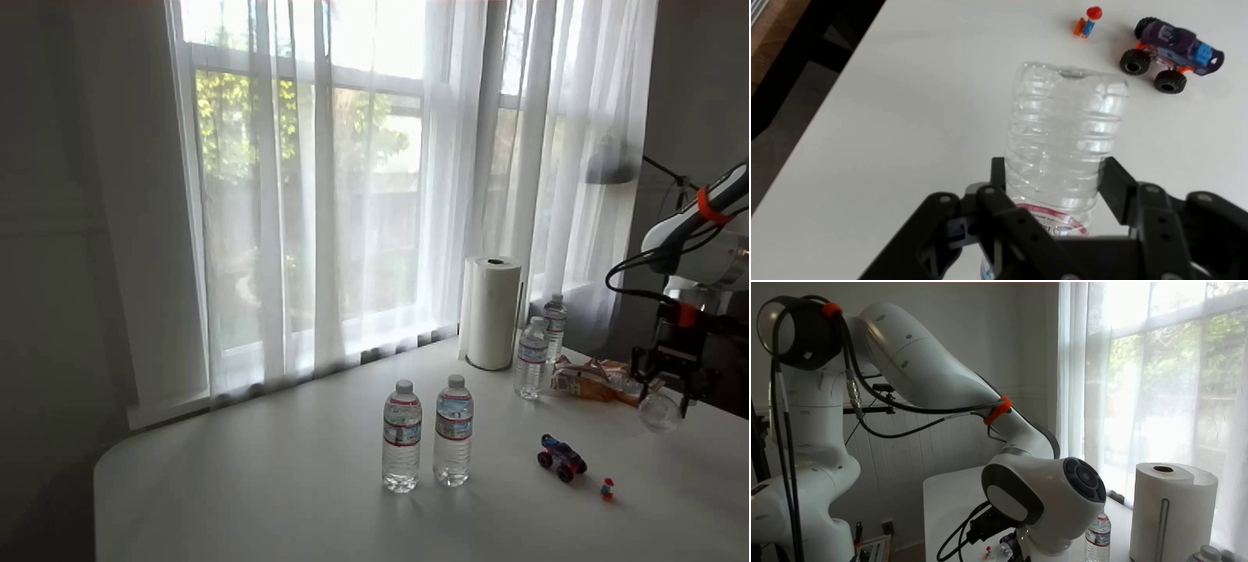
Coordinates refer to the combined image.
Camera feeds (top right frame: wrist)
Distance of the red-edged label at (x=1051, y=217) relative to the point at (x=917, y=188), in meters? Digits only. 0.144
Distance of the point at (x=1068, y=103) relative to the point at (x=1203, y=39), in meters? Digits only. 0.265
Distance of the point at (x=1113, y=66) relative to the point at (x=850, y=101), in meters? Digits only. 0.260
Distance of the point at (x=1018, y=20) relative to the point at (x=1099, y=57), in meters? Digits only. 0.092
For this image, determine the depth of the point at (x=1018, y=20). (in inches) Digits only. 11.5
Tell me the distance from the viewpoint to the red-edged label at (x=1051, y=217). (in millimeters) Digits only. 153
